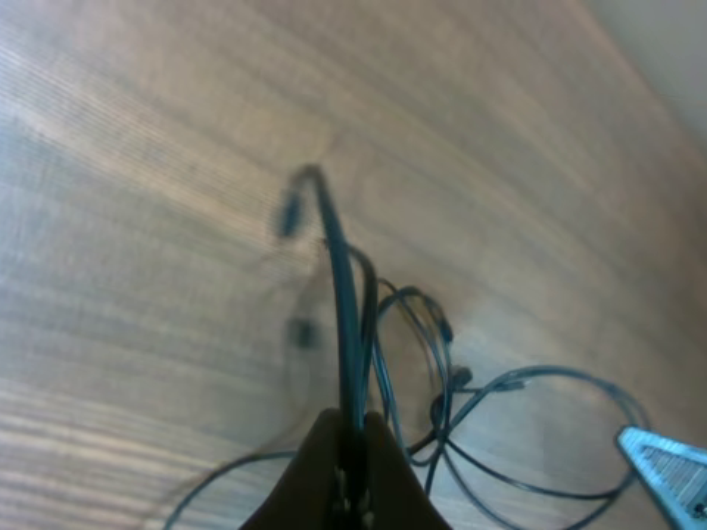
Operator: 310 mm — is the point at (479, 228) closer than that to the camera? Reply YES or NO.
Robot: NO.
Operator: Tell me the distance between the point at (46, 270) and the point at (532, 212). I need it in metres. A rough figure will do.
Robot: ~0.40 m
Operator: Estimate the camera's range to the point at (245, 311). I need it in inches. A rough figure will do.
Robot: Maybe 12 in.
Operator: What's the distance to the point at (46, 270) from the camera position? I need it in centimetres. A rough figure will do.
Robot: Estimated at 25 cm.
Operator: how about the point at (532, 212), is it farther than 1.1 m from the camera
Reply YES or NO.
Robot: NO.
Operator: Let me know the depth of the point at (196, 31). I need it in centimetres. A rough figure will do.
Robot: Its depth is about 29 cm.
